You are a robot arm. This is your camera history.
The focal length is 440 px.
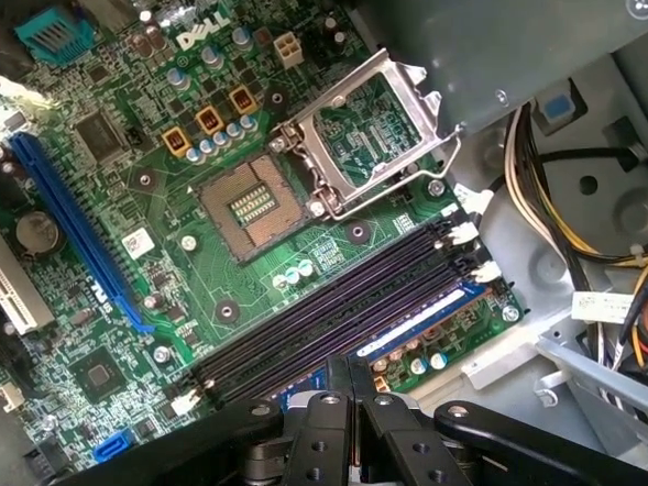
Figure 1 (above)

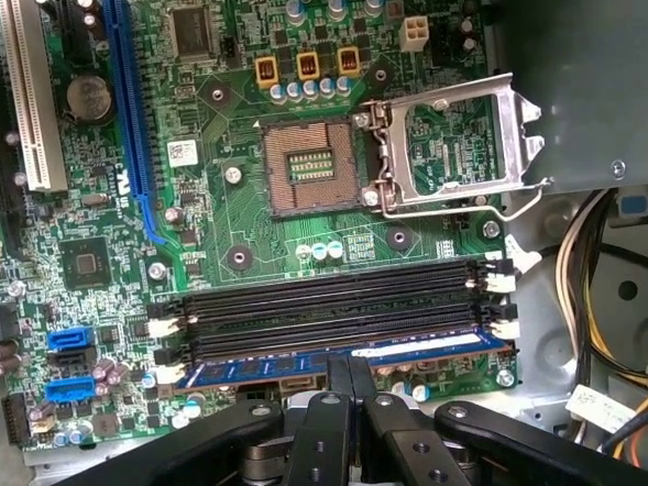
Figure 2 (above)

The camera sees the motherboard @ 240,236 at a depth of 20.2 centimeters.
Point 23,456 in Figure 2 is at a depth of 20.6 centimeters.
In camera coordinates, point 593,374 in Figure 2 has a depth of 21.2 centimeters.
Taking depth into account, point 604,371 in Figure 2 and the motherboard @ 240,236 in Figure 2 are 18.8 centimeters apart.
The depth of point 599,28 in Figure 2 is 14.0 centimeters.
